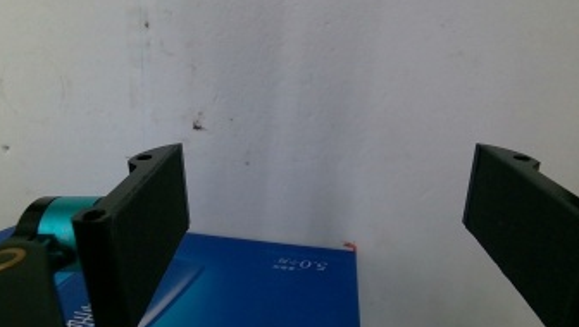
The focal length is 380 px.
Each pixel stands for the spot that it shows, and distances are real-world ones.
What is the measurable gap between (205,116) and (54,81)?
11.3 cm

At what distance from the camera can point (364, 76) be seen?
0.231m

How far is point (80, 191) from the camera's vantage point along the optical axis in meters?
0.277

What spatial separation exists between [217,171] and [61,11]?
15.1 cm

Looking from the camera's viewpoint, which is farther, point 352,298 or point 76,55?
point 76,55

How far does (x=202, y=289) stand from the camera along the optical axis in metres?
0.202

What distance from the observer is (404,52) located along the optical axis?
22.5 centimetres

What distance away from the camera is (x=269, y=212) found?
0.257m

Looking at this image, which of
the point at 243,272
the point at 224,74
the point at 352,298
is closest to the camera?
the point at 352,298

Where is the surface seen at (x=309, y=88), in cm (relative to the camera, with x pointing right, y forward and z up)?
(1.3, 23.7, 4.8)

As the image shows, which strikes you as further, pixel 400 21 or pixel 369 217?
pixel 369 217

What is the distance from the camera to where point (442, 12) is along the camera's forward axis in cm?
21.8

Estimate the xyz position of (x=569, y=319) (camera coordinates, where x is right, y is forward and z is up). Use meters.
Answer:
(0.055, 0.072, -0.030)

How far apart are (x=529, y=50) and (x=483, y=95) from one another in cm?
3.5

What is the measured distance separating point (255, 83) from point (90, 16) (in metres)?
0.121

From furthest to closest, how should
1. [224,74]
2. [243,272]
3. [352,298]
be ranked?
[224,74] > [243,272] > [352,298]

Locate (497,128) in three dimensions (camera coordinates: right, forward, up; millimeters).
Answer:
(127, 225, 22)

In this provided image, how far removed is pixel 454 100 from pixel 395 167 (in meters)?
0.054

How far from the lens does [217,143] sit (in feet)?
0.830

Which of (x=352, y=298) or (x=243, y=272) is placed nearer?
(x=352, y=298)

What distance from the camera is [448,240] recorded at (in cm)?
24.2

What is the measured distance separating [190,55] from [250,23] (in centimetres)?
4.5

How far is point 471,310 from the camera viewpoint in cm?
24.8
